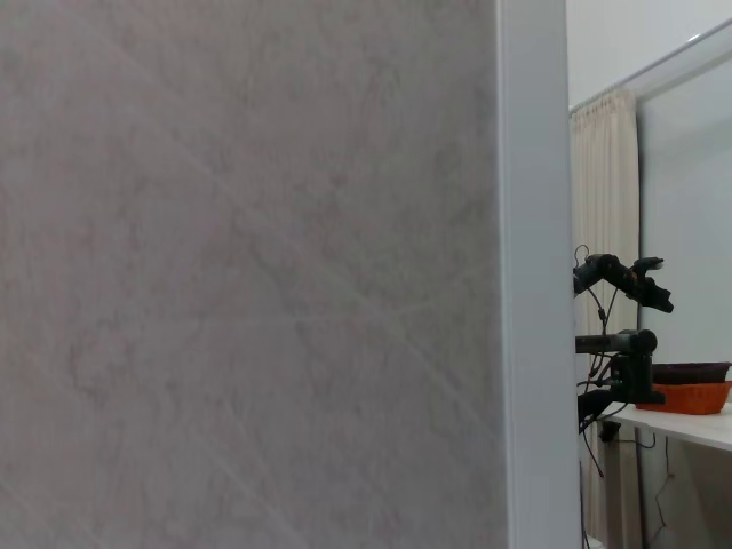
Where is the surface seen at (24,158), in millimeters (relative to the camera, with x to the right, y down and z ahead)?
(-241, -81, 482)

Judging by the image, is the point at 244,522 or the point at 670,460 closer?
the point at 244,522

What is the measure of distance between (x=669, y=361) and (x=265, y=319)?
2519 mm

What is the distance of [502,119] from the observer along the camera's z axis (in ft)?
1.80

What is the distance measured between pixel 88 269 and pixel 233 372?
0.404ft

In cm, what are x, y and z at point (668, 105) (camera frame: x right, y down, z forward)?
(116.1, -67.1, 275.4)

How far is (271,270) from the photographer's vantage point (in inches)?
20.07

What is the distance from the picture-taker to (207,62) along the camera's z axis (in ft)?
1.68

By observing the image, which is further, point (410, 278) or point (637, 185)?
point (637, 185)

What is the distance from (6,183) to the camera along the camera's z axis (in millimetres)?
479

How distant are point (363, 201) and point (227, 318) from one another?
134 mm

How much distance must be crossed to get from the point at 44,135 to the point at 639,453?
2737mm

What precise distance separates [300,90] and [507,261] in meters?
0.21

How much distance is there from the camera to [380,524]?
0.51 meters

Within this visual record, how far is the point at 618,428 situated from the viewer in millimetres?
2686

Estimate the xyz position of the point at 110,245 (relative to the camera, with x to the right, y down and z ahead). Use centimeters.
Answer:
(-18.5, -2.2, 48.9)

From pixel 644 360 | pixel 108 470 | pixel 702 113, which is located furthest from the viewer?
pixel 702 113

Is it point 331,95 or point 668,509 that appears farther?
point 668,509

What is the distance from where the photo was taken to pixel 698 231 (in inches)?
101.86

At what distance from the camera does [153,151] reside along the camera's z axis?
1.639 feet

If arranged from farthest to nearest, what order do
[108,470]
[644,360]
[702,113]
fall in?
[702,113], [644,360], [108,470]

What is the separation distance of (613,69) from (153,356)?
2932 millimetres

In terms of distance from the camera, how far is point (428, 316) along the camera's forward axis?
53.1 centimetres
